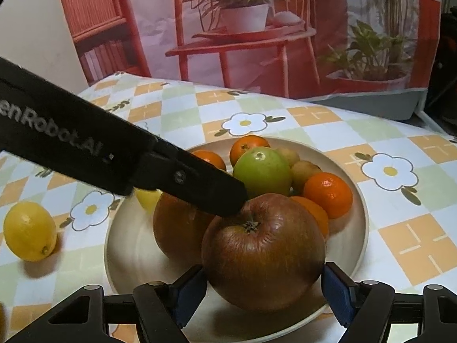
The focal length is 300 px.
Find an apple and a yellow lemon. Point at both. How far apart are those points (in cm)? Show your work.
Apple: pixel (261, 256), depth ≈ 11.9 cm
Yellow lemon: pixel (29, 226), depth ≈ 19.4 cm
Difference across the image ≈ 20.3 cm
Depth difference = 19.4 - 11.9 = 7.5 cm
Straight-line distance = √(difference across the image² + depth difference²) = √(20.3² + 7.5²) = 21.6 cm
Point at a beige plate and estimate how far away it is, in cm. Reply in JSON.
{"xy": [134, 261], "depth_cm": 20.6}
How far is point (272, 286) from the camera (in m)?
0.121
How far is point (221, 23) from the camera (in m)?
0.738
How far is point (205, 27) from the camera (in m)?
0.736
